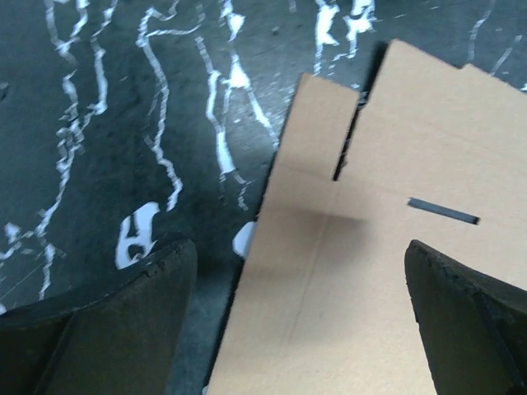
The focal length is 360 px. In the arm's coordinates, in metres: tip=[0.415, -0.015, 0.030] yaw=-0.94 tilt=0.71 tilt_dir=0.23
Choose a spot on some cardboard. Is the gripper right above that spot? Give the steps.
Cardboard: pixel (455, 146)
Going straight down, the gripper lands at: (290, 233)
Error right in the image ≈ 0.086 m
Error up in the image ≈ 0.038 m
Image right, in the arm's axes = (cos(yaw), sin(yaw)) = (cos(-0.94), sin(-0.94)) = (0.590, -0.808)
Image up, in the arm's axes = (-sin(yaw), cos(yaw)) = (0.808, 0.590)
Move = error right × image right + error up × image up = 0.086 × (0.590, -0.808) + 0.038 × (0.808, 0.590) = (0.081, -0.047) m
Goal = tip + move = (0.415, -0.015) + (0.081, -0.047) = (0.496, -0.062) m
Distance to move = √(0.081² + (-0.047)²) = 0.094 m
Lined up (within 0.02 m)? 0.094 ≥ 0.02, so no
